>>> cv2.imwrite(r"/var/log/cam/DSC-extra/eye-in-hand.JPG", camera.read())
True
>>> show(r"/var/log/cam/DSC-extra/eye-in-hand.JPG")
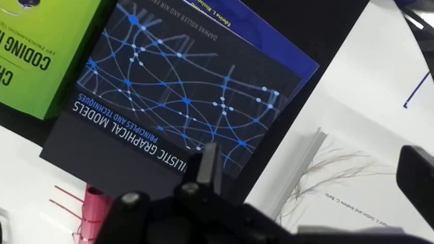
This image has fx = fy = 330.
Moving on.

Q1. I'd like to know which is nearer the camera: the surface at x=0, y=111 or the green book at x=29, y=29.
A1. The green book at x=29, y=29

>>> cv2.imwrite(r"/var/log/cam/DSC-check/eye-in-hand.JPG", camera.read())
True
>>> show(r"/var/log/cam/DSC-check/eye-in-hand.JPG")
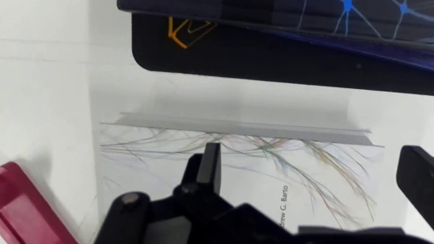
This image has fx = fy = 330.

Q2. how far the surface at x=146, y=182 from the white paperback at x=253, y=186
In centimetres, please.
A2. 9.7cm

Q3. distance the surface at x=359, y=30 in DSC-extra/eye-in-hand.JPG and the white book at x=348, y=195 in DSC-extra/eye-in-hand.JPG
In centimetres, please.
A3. 22.3cm

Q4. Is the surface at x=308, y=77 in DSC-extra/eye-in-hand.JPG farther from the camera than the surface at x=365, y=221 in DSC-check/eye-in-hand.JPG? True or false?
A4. True

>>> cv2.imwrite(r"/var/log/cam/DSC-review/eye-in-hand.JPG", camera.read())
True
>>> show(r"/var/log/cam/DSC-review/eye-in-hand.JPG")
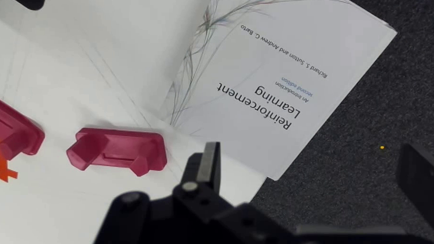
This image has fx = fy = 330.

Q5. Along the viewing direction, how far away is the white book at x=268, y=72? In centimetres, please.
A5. 36.5cm

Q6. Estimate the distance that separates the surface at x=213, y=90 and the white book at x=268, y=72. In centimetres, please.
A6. 7.1cm

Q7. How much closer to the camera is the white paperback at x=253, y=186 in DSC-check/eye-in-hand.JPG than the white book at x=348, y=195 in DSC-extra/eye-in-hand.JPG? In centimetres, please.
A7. 15.6cm

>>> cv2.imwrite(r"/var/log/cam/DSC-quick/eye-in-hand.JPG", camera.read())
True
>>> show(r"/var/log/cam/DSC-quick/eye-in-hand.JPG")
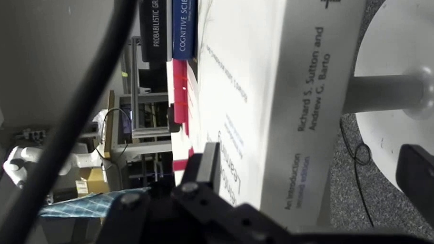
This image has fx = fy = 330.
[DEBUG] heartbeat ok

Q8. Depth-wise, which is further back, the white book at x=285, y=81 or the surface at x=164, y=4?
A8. The surface at x=164, y=4

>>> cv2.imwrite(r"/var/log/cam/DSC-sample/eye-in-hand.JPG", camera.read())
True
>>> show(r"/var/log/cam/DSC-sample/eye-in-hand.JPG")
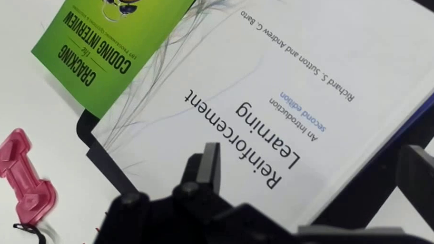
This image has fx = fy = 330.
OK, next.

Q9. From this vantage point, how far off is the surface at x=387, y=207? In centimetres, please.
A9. 30.6cm

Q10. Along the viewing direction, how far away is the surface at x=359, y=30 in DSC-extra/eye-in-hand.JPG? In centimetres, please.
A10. 41.5cm

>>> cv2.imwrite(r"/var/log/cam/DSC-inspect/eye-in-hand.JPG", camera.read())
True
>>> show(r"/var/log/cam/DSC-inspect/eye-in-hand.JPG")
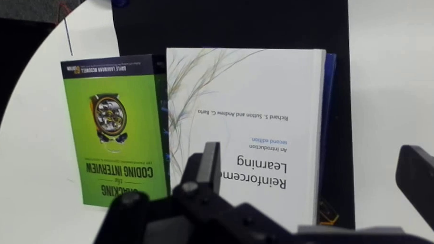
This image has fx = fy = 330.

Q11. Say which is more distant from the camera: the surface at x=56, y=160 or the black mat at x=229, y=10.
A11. The surface at x=56, y=160

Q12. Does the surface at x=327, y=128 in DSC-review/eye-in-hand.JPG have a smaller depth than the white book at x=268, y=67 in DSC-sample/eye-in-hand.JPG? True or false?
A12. False

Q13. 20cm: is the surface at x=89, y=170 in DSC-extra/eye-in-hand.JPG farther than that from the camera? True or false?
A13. True

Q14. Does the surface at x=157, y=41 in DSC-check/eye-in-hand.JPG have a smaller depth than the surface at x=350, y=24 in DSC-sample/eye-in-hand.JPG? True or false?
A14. False

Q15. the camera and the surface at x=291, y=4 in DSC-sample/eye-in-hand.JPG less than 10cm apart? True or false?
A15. False

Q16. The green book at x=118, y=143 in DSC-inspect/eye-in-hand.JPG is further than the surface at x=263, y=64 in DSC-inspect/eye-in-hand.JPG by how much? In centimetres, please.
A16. 19.7cm

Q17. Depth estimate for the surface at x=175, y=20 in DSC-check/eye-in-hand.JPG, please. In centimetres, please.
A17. 29.0cm

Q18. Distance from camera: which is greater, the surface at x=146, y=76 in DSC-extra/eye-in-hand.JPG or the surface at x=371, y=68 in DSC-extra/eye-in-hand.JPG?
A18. The surface at x=371, y=68 in DSC-extra/eye-in-hand.JPG

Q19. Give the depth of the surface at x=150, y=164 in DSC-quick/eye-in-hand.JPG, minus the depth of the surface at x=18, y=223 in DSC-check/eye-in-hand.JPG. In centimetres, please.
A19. 428.8cm

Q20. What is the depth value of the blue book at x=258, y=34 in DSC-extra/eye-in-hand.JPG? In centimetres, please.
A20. 39.3cm

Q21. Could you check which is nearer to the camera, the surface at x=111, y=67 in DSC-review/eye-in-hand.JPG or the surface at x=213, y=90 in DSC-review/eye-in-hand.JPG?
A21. The surface at x=213, y=90 in DSC-review/eye-in-hand.JPG

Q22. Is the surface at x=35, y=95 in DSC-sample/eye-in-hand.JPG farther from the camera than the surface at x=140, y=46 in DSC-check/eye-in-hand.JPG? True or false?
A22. True

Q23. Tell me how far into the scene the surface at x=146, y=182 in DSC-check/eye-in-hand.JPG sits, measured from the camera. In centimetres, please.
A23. 30.0cm

